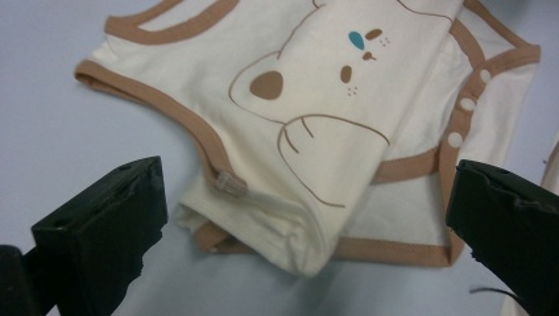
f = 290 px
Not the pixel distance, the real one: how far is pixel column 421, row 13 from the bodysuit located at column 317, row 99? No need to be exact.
around 11 centimeters
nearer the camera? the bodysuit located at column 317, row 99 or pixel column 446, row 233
pixel column 446, row 233
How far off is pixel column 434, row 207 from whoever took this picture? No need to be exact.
around 15 centimeters
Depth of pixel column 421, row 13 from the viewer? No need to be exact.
around 21 centimeters
